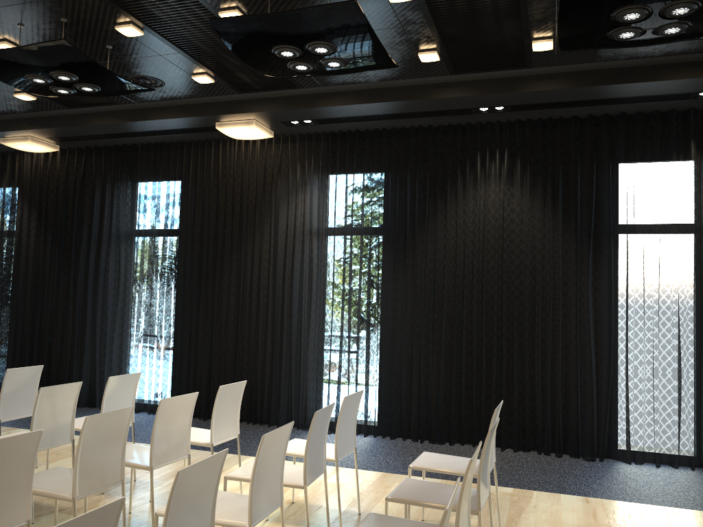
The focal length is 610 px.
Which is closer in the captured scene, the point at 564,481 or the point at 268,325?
the point at 564,481

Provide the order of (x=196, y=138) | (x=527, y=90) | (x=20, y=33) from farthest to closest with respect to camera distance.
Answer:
(x=196, y=138)
(x=527, y=90)
(x=20, y=33)

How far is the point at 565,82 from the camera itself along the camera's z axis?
5605 millimetres

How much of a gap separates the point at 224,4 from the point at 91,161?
454 cm

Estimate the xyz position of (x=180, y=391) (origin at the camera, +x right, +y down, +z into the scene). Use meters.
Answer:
(-2.10, 1.58, 7.51)

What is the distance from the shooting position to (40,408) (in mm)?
4037

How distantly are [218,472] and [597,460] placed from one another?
4.76 meters

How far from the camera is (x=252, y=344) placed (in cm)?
722

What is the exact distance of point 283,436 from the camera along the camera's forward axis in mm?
3058

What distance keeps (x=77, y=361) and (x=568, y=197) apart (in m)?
6.42

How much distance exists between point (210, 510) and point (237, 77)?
4625mm

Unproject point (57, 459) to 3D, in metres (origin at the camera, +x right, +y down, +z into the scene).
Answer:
(-2.65, 1.76, 5.48)

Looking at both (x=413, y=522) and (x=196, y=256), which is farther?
(x=196, y=256)

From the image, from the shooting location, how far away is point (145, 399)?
25.2 feet

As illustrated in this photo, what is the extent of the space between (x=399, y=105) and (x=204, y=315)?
342 cm

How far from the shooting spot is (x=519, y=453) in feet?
20.4

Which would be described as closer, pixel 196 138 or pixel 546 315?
pixel 546 315

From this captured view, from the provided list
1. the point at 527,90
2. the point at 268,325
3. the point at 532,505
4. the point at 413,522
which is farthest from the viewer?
the point at 268,325

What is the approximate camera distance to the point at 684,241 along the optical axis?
5918 millimetres

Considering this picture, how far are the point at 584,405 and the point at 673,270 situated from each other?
61.2 inches

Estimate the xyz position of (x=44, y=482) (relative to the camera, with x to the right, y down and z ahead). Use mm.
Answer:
(-1650, 1178, 3270)

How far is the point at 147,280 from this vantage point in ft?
25.2

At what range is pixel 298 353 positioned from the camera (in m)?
6.98
